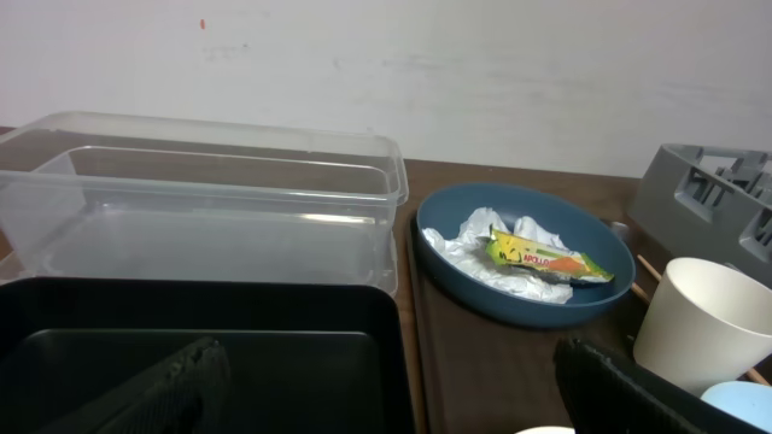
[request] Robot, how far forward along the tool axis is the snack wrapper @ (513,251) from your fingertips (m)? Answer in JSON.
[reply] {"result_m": 0.236}
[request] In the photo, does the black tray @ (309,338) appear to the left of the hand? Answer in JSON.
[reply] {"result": true}
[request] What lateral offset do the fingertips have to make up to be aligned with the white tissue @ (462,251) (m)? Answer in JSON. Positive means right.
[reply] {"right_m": 0.074}
